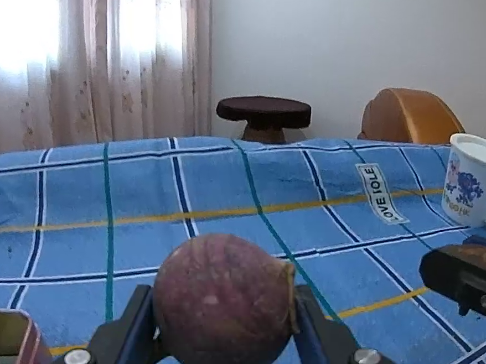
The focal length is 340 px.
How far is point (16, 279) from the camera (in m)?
0.25
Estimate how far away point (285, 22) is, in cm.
216.8
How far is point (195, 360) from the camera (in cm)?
9.3
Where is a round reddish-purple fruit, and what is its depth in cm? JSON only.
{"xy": [221, 297], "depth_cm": 9.2}
